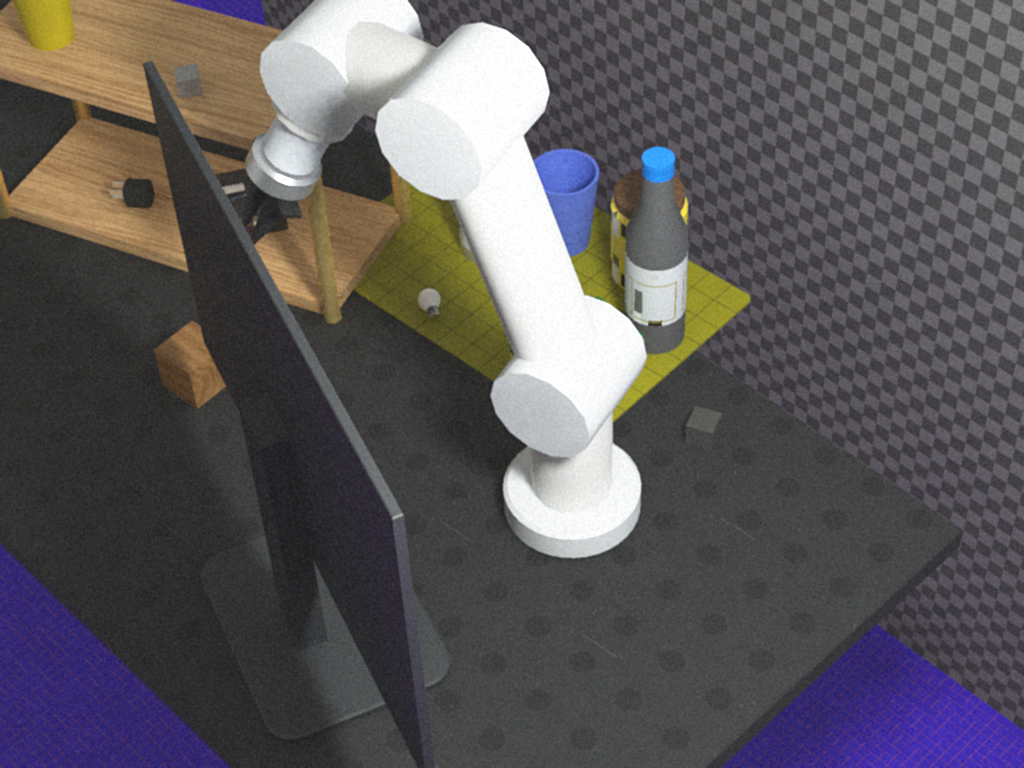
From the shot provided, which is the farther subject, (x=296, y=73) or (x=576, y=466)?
(x=576, y=466)

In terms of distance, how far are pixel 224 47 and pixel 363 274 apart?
27.2 centimetres

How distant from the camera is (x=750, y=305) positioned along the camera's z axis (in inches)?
98.50

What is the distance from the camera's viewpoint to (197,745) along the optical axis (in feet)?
8.54

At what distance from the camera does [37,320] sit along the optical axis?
2041mm

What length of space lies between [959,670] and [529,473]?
100.7 centimetres

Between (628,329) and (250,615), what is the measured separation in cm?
42.2

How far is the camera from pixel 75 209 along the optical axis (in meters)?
2.13

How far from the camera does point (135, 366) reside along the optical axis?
1.99 metres

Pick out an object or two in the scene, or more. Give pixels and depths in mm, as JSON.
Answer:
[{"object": "cube", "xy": [703, 428], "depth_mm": 1870}, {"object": "bulb", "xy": [430, 303], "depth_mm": 2007}]

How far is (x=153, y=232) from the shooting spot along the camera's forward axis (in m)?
2.10

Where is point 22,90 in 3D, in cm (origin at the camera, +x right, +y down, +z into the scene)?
(-56.7, -34.0, 229.8)

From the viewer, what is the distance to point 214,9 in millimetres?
3693

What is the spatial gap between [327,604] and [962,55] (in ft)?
2.76

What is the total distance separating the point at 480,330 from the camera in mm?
2004

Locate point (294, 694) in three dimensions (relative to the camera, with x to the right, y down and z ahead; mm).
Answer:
(-187, 267, 1705)

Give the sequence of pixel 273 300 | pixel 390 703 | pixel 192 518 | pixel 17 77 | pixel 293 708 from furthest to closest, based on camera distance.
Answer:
pixel 17 77 > pixel 192 518 > pixel 293 708 > pixel 390 703 > pixel 273 300
